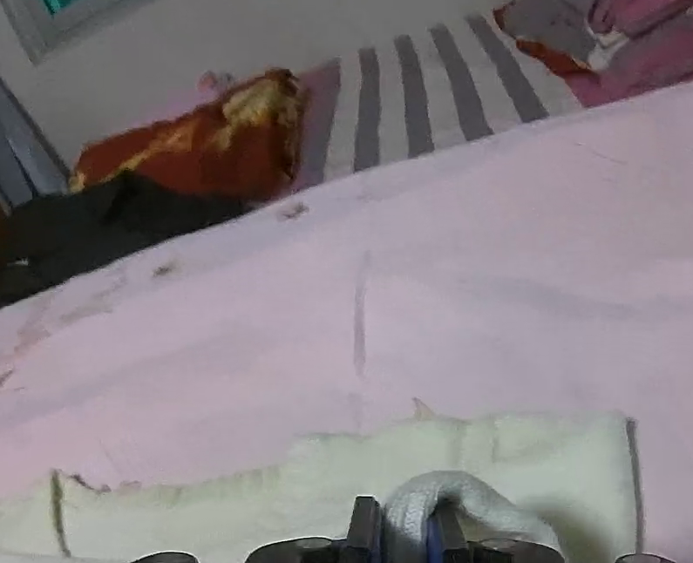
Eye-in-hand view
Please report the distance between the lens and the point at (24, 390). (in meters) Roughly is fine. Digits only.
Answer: 0.42
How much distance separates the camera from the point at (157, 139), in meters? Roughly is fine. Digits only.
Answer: 1.47
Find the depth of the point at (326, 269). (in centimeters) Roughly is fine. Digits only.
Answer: 39
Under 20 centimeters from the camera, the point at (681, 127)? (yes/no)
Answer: No
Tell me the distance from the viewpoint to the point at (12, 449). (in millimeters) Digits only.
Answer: 369
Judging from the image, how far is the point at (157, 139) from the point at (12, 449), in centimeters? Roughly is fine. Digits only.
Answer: 121
